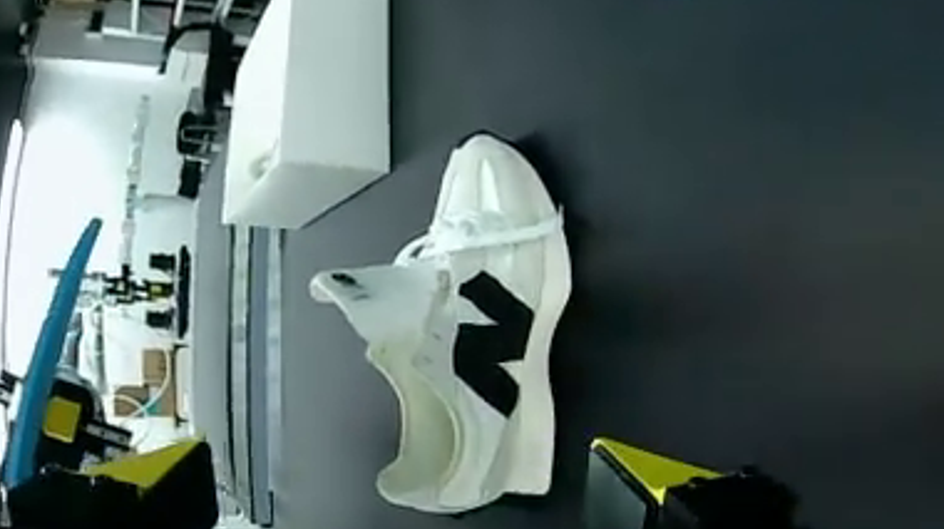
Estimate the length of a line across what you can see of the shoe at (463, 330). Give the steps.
Physical size: about 15.1 cm
Endpoints: (371, 362), (566, 295)
Size in pixels = sqrt((566 - 371)^2 + (362 - 295)^2) = 206 px
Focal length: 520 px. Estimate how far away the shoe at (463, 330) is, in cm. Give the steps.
Depth = focal length * physical size / size in pixels = 520 * 15.1 / 206 = 38.1 cm
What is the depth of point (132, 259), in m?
4.035
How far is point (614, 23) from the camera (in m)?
0.330
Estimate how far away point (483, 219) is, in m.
0.354
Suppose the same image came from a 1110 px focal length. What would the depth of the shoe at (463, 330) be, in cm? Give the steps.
Depth = focal length * physical size / size in pixels = 1110 * 15.1 / 206 = 81.4 cm
